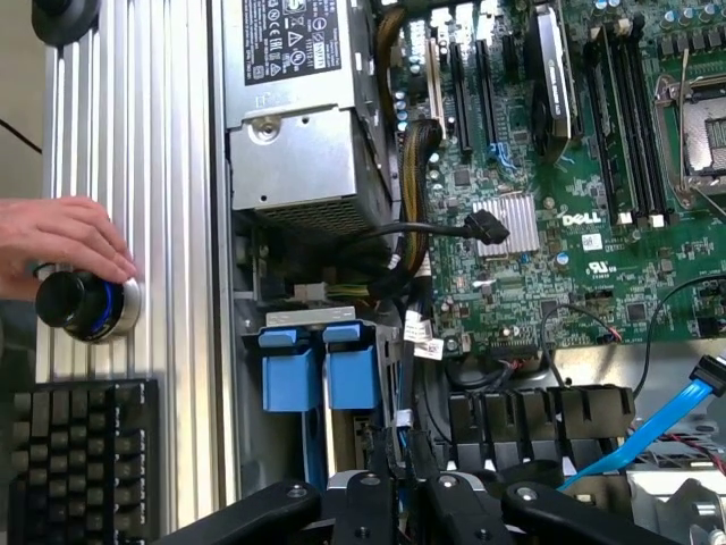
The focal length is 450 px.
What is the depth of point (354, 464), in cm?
20.8
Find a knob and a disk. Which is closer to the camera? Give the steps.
Knob: at (86, 305), depth ≈ 36.6 cm
Disk: at (292, 383), depth ≈ 21.3 cm
Comparison: 21.3 < 36.6
Closer to the camera: disk
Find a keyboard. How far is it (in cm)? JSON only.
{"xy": [79, 464], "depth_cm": 36.1}
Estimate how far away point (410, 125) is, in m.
0.281
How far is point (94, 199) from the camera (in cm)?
43.7
